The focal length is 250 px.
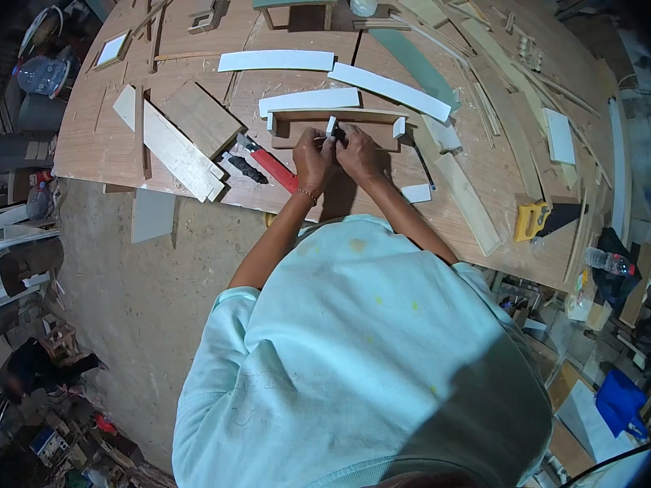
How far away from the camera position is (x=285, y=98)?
0.45m

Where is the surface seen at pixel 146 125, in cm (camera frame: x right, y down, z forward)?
(-43.8, -29.9, 45.1)

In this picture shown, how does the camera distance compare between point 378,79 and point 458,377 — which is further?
point 378,79

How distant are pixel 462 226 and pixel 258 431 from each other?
0.54 meters

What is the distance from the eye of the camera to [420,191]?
0.49 meters

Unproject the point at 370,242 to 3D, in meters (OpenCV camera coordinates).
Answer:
(0.058, -0.002, 0.322)

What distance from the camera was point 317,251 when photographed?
12.23 inches

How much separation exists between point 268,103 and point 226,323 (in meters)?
0.43

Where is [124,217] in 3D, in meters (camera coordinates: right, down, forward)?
(-1.346, -0.194, 1.278)

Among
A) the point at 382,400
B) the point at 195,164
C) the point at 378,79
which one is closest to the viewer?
the point at 382,400

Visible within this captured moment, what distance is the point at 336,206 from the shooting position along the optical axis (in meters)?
0.50

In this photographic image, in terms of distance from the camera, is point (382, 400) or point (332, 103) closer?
point (382, 400)

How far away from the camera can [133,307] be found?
1.40 meters

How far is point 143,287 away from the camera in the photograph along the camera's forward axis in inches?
53.76

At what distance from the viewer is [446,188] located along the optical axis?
49.3 cm

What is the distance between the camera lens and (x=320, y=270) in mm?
285

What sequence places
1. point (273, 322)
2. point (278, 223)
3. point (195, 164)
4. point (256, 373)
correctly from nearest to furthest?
point (256, 373)
point (273, 322)
point (278, 223)
point (195, 164)

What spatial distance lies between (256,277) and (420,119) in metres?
0.44

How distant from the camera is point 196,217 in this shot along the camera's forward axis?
129.4 cm

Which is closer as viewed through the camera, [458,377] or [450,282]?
[458,377]

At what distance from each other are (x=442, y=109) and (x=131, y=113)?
74.3cm

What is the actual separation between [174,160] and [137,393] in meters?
2.24

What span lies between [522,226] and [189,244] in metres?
1.53
